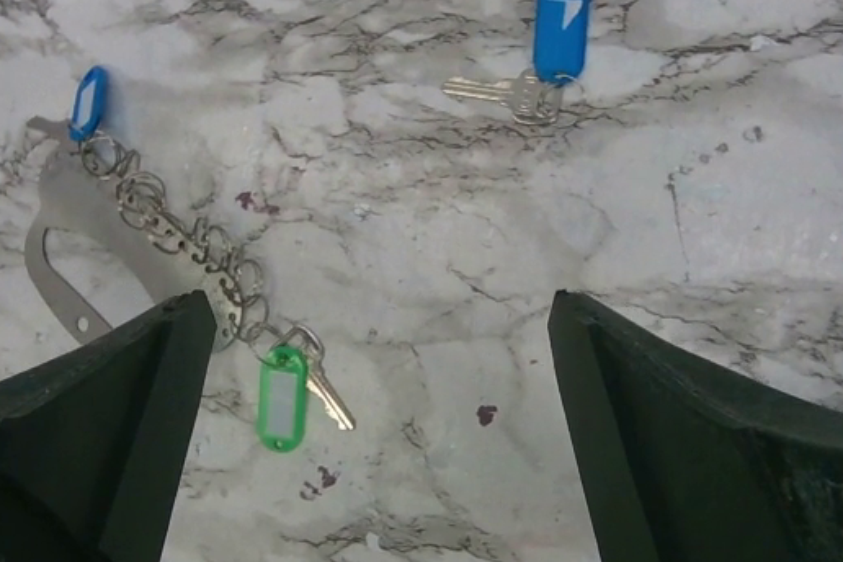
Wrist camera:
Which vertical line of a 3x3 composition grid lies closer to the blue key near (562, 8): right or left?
Right.
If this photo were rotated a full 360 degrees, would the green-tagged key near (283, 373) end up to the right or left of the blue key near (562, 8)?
Left.
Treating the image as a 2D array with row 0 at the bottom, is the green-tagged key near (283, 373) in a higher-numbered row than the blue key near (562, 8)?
No.
